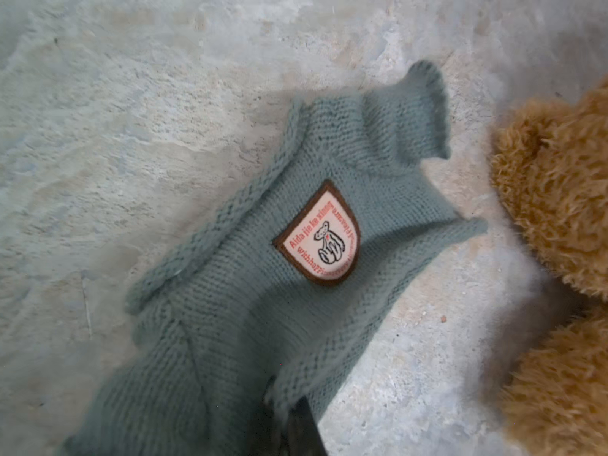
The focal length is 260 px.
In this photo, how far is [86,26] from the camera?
112mm

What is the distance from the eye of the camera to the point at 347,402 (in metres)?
0.121

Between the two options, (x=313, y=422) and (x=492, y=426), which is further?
(x=492, y=426)

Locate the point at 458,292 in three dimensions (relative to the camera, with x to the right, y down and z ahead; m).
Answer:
(0.085, 0.034, 0.147)

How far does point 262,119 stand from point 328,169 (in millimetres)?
48

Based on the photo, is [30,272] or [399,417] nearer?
[30,272]

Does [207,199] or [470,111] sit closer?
[207,199]

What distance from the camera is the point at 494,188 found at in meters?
0.164

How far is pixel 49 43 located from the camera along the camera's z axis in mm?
107

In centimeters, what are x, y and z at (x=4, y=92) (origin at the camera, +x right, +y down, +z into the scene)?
(-12.6, -5.4, 9.9)

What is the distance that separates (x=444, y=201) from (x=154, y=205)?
13.4cm

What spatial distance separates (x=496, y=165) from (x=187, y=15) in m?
0.187

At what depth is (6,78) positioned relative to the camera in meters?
0.100

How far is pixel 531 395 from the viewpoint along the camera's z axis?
13.0 centimetres

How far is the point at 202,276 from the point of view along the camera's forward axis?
9.4cm

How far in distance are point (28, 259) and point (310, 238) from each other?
115 mm

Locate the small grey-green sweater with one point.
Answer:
(246, 307)

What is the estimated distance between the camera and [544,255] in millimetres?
156
